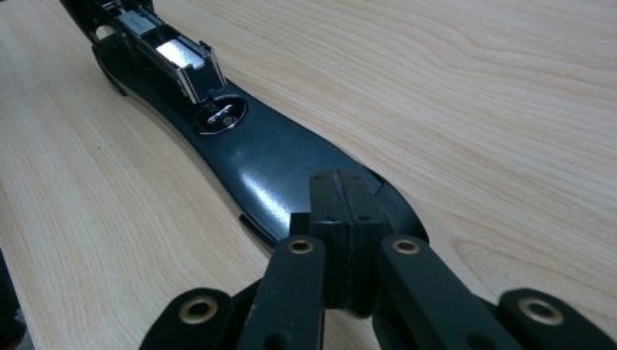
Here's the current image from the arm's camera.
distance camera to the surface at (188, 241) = 5.2 inches
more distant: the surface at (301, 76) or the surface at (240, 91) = The surface at (301, 76)
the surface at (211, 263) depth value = 4.9 inches
